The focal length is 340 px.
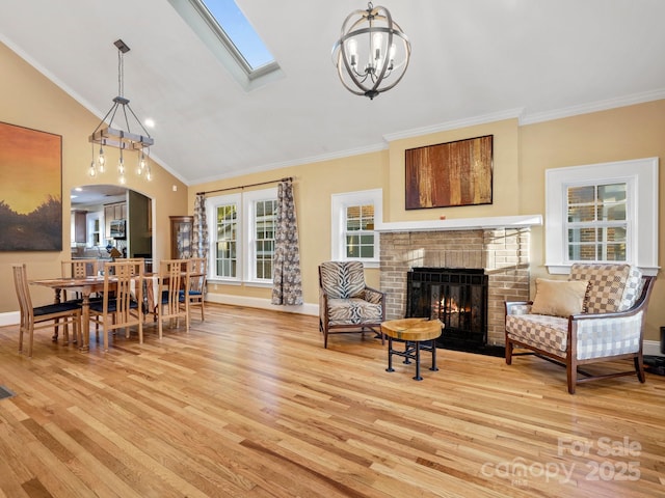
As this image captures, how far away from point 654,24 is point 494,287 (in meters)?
2.87

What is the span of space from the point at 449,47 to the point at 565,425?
11.9 feet

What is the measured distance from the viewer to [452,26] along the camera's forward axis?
344 centimetres

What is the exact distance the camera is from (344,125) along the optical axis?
5.04 meters

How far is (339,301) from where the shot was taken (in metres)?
4.38

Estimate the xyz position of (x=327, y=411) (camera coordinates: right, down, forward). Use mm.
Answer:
(-33, 1163, 2441)

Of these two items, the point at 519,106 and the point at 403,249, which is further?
the point at 403,249

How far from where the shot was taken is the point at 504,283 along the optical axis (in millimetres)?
4098

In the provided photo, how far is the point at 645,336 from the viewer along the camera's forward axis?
365 cm

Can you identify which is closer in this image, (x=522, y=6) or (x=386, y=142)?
(x=522, y=6)

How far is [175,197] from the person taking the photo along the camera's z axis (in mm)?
7707

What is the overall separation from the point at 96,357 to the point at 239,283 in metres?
3.48

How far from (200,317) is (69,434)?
146 inches

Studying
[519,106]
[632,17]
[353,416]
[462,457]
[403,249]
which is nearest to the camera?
[462,457]

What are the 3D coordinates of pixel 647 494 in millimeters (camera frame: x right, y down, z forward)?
(1505, 1173, 1630)

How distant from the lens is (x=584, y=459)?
6.23 ft

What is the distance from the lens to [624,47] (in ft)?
10.7

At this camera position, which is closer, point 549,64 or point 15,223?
point 549,64

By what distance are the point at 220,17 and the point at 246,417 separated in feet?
15.7

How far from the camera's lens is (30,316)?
12.3ft

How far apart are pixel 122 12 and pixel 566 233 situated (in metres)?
6.11

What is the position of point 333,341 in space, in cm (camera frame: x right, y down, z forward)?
(1, 118, 432)

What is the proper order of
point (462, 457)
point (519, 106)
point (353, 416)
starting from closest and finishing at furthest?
point (462, 457)
point (353, 416)
point (519, 106)
